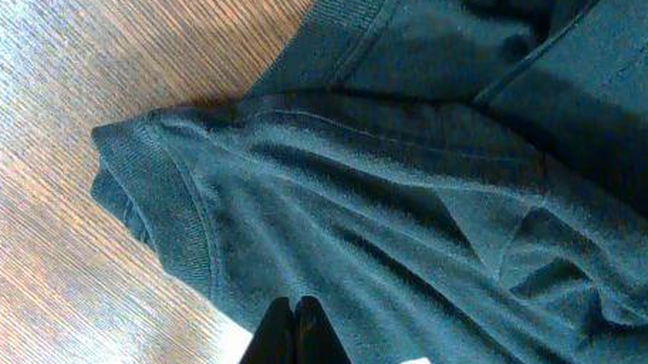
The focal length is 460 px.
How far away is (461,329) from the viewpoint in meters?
0.204

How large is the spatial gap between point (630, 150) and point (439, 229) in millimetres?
72

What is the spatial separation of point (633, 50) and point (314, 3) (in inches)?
4.07

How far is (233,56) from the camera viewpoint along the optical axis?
0.516 feet

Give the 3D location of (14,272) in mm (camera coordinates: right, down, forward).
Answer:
(-141, 41, 204)

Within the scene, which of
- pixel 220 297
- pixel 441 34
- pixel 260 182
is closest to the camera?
pixel 441 34

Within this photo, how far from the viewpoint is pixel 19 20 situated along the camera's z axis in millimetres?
151

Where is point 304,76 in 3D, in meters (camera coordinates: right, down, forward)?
(-0.007, -0.037, 0.159)

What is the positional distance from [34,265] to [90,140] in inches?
2.86

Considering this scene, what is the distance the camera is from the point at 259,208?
0.184 m

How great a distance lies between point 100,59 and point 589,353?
0.734ft

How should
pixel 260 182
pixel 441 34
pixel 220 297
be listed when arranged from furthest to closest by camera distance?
pixel 220 297 > pixel 260 182 > pixel 441 34

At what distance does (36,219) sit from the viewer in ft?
0.622

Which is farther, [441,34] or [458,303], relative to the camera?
[458,303]

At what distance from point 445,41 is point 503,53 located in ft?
0.065

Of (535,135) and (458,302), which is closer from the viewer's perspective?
(535,135)

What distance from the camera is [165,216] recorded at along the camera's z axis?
0.182 metres

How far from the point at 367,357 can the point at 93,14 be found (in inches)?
7.18

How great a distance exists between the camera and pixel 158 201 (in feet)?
0.590

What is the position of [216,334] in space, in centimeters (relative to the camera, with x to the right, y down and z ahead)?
(-5.2, 7.3, 22.1)

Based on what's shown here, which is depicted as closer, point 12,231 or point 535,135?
point 535,135

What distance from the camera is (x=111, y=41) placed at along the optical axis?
15.4 centimetres

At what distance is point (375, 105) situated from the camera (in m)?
0.162
